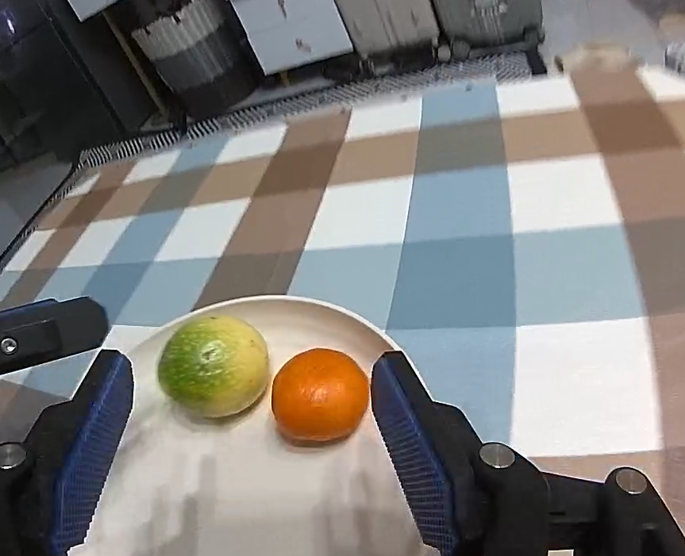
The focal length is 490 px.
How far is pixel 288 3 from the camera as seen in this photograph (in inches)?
68.20

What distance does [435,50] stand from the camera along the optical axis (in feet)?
5.87

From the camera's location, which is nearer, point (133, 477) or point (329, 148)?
point (133, 477)

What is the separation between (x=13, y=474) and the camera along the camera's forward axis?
6.4 cm

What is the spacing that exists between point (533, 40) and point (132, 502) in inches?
76.73

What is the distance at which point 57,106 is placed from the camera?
204.0 centimetres

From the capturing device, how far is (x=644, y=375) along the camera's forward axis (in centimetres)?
18.9

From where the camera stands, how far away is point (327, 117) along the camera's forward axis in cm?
45.6

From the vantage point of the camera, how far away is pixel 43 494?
0.212ft

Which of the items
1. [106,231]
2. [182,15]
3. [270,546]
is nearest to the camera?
[270,546]

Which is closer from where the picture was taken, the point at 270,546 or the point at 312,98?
the point at 270,546

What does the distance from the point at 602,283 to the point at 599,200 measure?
2.59 inches

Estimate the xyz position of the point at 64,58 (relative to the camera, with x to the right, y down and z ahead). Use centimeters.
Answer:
(-125.9, -102.3, 182.1)

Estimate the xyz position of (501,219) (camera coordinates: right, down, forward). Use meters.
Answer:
(0.098, -0.034, 0.287)

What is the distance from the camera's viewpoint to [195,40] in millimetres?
1836

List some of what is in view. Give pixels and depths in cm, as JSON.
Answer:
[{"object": "orange", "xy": [320, 396], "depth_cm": 20.2}, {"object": "green fruit", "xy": [214, 366], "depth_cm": 21.7}]

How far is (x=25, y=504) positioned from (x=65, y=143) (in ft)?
8.81

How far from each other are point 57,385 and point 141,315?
0.274 feet
